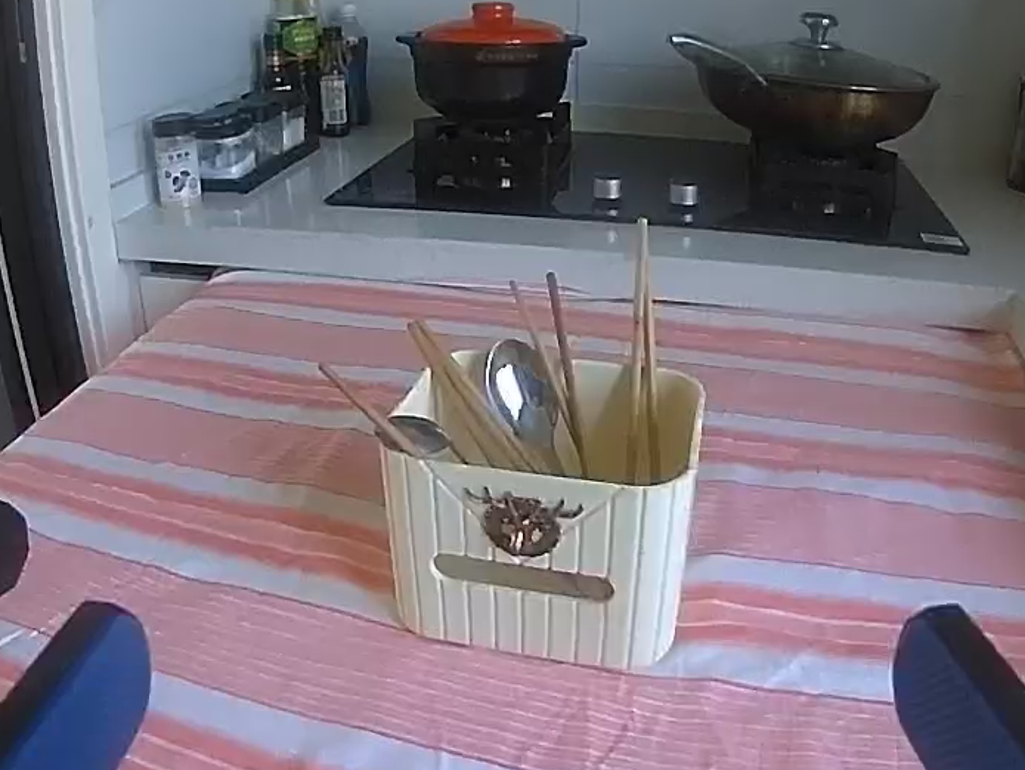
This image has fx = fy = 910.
Q1. Please work out how wide the red-lidded pot is. Use cm. Digits only.
A1. 20.1

Q2. How far does the red-lidded pot at (479, 65) sit from the spoon at (513, 373), in cm? Digits only.
A2. 67.0

